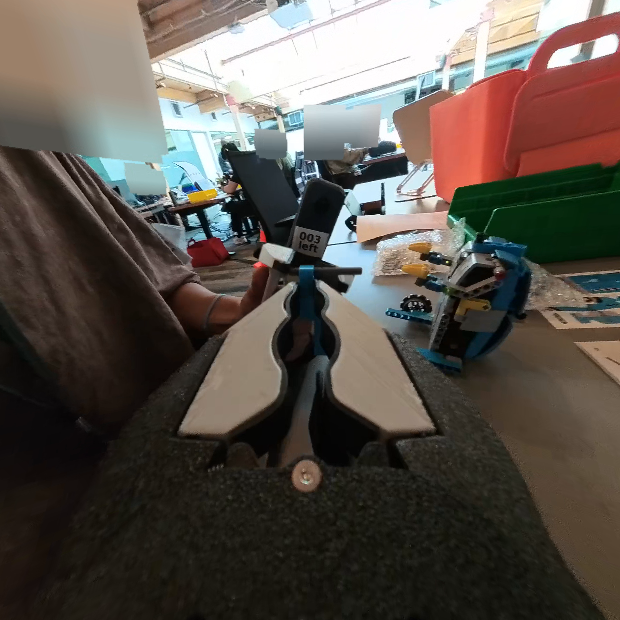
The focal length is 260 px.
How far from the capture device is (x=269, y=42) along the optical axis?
4544 mm

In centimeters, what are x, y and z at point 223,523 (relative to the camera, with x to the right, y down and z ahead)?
(-1.5, 3.7, 4.5)

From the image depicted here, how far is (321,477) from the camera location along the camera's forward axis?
0.052 m

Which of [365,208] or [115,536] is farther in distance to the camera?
[365,208]

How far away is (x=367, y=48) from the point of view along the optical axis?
4.711 m

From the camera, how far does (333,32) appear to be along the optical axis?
4.642 m

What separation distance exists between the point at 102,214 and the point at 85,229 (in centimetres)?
6.0

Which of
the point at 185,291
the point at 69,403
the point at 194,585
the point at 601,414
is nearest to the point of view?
the point at 194,585

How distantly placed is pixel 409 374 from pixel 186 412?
0.209ft

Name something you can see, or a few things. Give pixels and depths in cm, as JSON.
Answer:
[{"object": "orange bag", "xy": [523, 127], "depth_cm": 48.4}, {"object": "built blue model", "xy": [476, 302], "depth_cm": 22.8}, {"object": "green bin", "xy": [543, 221], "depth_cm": 38.0}, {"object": "black axle", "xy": [335, 270], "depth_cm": 16.6}]

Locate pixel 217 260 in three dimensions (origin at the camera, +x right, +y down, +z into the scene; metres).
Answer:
(-1.131, -0.602, 3.180)

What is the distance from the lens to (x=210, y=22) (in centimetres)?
388.4

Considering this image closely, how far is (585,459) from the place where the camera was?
0.610ft

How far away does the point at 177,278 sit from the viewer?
386mm

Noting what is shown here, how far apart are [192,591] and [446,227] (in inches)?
27.75

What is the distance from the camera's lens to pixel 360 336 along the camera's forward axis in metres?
0.094

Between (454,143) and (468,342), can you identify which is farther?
(454,143)

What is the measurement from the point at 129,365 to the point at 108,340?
0.119 feet
